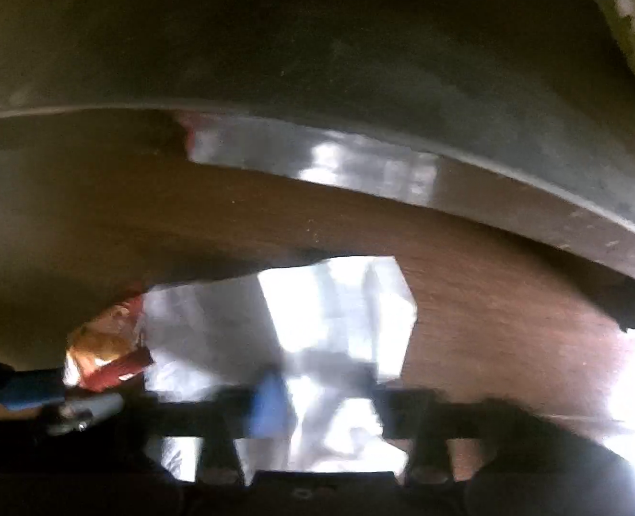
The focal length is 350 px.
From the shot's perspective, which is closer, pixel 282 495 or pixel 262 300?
pixel 282 495

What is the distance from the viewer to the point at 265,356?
0.526 feet

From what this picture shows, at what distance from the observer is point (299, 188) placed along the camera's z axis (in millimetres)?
184

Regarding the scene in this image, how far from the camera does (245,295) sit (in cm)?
16.7

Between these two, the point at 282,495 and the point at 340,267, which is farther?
the point at 340,267

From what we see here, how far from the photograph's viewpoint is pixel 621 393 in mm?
162

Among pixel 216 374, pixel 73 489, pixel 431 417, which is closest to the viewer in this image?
pixel 73 489

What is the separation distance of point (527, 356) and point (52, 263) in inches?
11.23

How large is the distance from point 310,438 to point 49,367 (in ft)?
0.531

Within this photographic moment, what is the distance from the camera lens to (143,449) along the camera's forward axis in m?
0.059

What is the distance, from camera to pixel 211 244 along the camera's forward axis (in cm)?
17.8

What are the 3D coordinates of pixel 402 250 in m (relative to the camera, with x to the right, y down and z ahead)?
(0.043, -0.004, 0.178)

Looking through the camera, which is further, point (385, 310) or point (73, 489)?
point (385, 310)

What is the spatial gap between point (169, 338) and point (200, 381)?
0.027 m

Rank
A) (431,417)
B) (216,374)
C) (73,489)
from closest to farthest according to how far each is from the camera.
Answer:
(73,489) < (431,417) < (216,374)

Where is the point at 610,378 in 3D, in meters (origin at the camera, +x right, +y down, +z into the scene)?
(0.193, 0.074, 0.164)

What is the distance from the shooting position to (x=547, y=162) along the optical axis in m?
0.073

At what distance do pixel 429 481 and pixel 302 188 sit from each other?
155mm

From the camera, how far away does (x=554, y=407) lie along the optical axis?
162mm

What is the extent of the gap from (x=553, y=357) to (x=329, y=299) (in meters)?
0.136

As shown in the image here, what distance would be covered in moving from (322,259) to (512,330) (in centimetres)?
11.1

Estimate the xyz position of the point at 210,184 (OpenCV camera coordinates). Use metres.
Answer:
(-0.058, -0.040, 0.185)

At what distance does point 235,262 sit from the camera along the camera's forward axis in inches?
6.94
